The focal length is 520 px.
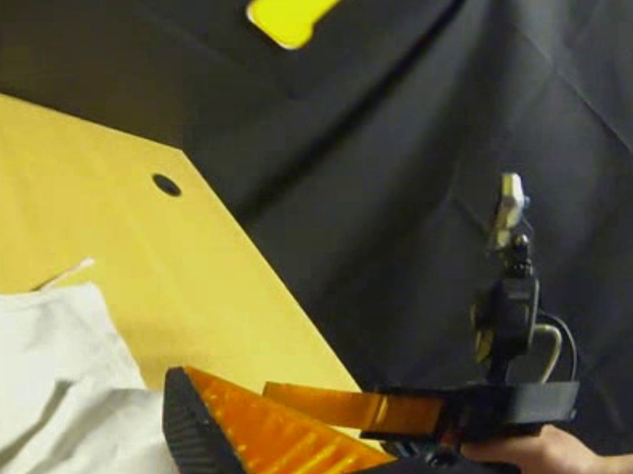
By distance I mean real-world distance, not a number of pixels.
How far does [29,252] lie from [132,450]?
25.6cm

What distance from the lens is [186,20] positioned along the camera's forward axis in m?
0.59

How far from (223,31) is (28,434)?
1.969 feet

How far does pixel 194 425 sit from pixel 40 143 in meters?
0.60

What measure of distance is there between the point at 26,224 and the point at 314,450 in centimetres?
47.7

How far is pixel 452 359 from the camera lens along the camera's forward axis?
47.25 inches

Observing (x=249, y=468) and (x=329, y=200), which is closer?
(x=249, y=468)

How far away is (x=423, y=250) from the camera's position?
3.630 ft

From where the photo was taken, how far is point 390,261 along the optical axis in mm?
1108

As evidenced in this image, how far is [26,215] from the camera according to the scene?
0.48 metres

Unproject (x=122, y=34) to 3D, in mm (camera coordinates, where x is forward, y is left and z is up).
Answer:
(561, 229, 289)

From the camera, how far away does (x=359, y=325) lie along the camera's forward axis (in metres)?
1.16

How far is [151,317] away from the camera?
0.55 meters

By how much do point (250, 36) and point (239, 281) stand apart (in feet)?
1.33

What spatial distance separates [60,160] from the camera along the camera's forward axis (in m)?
0.60

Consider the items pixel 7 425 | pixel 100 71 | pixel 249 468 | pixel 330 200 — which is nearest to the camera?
pixel 249 468

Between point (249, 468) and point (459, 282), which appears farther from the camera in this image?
point (459, 282)

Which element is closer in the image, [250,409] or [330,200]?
[250,409]

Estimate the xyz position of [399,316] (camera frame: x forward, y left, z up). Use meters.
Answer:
(1.158, -0.202, -0.200)

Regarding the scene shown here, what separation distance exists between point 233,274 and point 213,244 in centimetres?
6.4

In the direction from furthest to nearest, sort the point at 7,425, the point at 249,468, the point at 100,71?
the point at 100,71 > the point at 7,425 > the point at 249,468

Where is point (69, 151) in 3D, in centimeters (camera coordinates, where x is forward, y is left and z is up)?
(63.3, 33.6, 13.3)

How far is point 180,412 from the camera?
13.4cm
